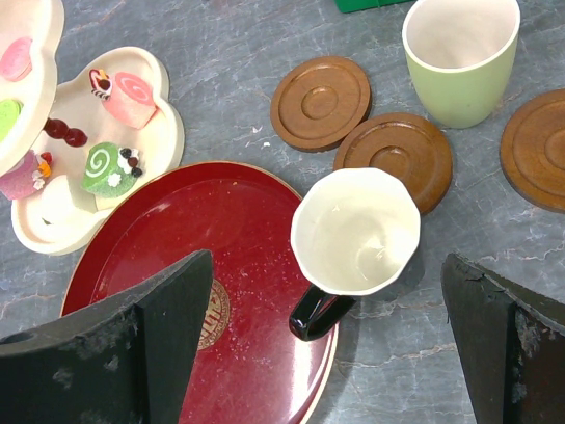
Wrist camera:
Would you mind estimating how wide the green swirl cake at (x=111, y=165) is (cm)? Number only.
5.8
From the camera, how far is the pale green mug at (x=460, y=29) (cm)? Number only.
33.4
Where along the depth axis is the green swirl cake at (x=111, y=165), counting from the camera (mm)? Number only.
447
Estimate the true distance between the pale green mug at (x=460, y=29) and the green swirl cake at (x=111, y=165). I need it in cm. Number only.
38.1
